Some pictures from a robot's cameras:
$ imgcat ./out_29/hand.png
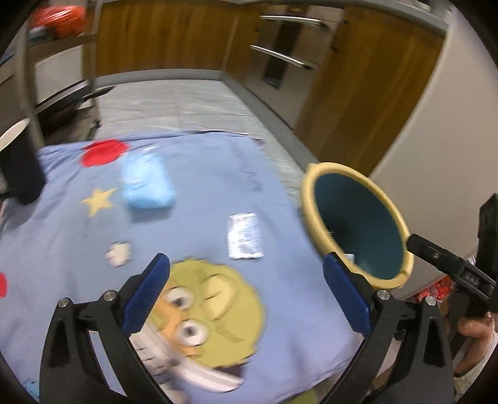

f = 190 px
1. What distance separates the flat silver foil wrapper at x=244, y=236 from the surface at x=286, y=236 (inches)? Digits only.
2
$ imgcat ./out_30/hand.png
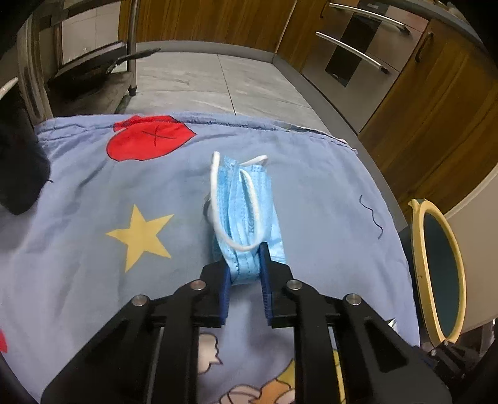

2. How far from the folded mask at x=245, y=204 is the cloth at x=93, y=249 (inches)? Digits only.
5
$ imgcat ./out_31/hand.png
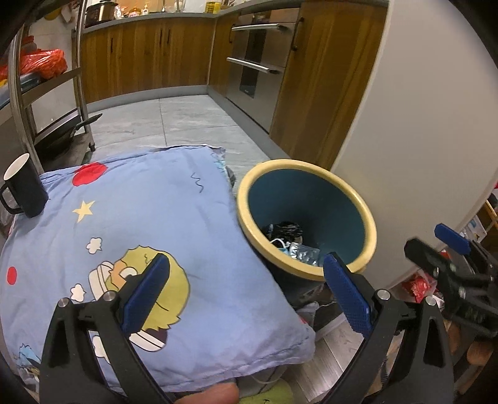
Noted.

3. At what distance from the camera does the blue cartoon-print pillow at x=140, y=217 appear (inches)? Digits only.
11
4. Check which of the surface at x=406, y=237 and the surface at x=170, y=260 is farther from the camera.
surface at x=406, y=237
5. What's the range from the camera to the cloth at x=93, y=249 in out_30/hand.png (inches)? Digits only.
4
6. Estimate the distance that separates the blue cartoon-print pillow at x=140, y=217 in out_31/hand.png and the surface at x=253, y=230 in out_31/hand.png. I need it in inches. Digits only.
7
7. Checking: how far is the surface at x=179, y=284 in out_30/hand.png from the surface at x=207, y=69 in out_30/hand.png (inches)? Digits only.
44
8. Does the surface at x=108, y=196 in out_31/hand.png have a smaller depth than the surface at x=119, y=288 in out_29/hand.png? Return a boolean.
false
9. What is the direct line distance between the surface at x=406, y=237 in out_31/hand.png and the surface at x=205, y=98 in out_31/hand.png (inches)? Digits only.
65
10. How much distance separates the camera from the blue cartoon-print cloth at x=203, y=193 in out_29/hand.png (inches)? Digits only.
10
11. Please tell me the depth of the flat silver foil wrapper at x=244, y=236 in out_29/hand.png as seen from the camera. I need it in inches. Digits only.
9
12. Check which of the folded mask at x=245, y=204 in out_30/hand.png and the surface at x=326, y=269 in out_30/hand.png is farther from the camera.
surface at x=326, y=269 in out_30/hand.png
